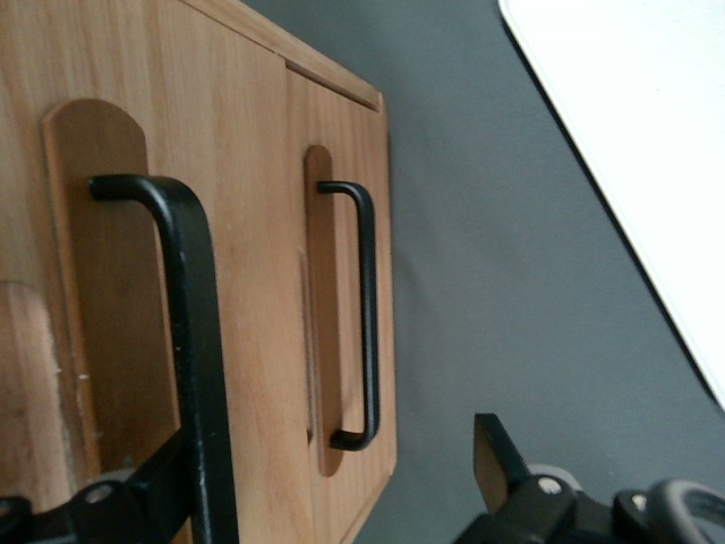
> For this image, is the surface at <404, 194> less than 730 mm away from the camera?
Yes.
> Say the depth of the surface at <414, 342>. [millimetres]
400 mm.
> Measure how far the surface at <637, 251> and the surface at <238, 164> are from each other. [millimetres]
287 mm.
> Of the surface at <238, 164> and the surface at <637, 251>, is the latter farther from the camera?
Yes.
> closer one? the surface at <219, 164> / the surface at <660, 100>
The surface at <219, 164>.
> I need to know if the surface at <171, 231> is closer than 70 mm to the camera.
No.
